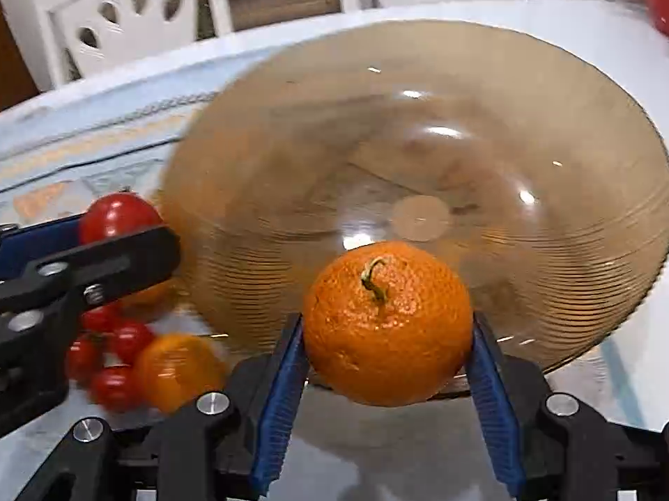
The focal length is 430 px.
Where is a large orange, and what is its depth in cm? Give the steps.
Pixel: (387, 313)
Endpoints: (303, 324), (472, 324)
Apparent span = 472 - 303 = 169 px
Real span ~ 4.3 cm
Distance from the camera = focal length * real span / apparent span = 430 * 4.3 / 169 = 10.9 cm
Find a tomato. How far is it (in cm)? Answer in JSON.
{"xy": [120, 213], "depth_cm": 12.5}
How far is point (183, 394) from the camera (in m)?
0.177
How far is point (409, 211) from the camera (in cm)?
27.5
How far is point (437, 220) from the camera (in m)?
0.268
